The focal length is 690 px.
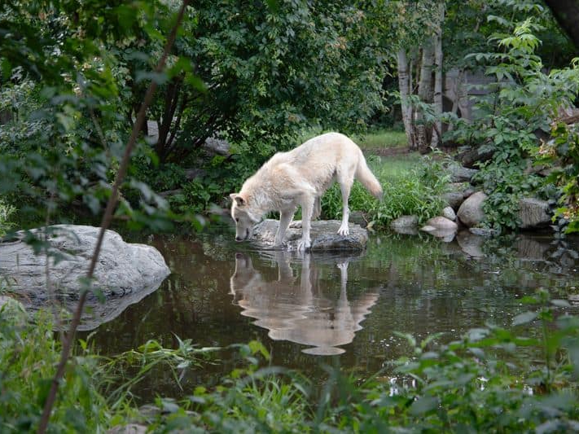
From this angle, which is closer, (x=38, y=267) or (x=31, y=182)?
(x=38, y=267)

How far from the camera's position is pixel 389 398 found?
10.1 feet

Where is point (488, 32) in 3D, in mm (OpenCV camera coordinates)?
(5595, -5182, 19329)

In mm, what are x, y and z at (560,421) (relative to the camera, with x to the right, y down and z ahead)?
(1120, 844, 2829)

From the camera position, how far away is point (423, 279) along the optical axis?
8.88m

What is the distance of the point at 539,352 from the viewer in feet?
18.6

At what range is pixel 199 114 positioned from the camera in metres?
15.4

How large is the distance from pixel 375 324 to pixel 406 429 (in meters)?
3.85

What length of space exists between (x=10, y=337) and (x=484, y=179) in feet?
39.1

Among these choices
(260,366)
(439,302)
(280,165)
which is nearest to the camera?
(260,366)

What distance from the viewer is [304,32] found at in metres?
13.4

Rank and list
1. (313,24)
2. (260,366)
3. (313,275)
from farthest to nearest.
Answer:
(313,24)
(313,275)
(260,366)

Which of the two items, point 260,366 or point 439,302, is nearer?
point 260,366

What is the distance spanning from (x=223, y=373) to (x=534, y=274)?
17.4ft

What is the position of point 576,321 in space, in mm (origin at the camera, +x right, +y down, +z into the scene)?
(1105, 401, 2632)

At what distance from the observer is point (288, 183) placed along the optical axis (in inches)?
425

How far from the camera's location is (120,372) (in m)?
5.32

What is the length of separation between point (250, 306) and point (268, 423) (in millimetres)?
4286

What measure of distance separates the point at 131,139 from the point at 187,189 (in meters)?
12.1

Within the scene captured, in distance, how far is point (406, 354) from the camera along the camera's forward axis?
573 centimetres

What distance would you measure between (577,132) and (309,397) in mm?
2573

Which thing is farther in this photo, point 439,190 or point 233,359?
point 439,190

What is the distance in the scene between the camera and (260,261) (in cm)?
1013
